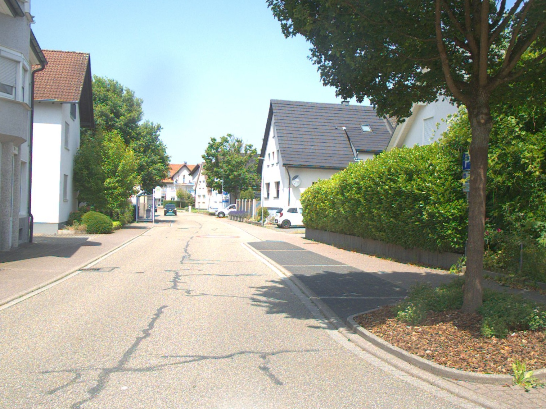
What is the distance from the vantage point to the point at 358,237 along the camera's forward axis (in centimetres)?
2192

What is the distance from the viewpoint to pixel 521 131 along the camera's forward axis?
42.5 feet

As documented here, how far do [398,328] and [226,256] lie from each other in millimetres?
12221

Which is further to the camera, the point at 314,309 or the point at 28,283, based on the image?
the point at 28,283

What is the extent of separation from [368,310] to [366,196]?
1077cm

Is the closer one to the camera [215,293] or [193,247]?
[215,293]

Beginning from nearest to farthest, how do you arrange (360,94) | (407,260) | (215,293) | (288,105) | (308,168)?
(360,94) < (215,293) < (407,260) < (308,168) < (288,105)

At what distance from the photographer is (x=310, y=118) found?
47637mm

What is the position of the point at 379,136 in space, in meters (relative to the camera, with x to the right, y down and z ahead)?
(8.53, -5.19, 46.92)

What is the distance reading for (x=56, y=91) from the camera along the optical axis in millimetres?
29803

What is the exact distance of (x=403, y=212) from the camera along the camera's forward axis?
16398 millimetres

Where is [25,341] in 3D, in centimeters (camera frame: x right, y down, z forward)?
(-285, 151, 663)

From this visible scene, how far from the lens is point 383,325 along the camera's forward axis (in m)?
7.21

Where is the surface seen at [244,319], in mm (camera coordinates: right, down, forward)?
(-405, 1558, 8235)

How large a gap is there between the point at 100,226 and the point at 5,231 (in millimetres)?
13263

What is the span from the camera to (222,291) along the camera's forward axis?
10837 mm

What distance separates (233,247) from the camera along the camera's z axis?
75.0ft

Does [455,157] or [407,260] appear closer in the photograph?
[455,157]

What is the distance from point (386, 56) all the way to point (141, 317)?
474cm

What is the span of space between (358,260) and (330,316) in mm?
9062

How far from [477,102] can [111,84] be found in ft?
154

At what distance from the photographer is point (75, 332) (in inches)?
282

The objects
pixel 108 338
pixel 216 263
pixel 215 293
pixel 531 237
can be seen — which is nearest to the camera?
pixel 108 338
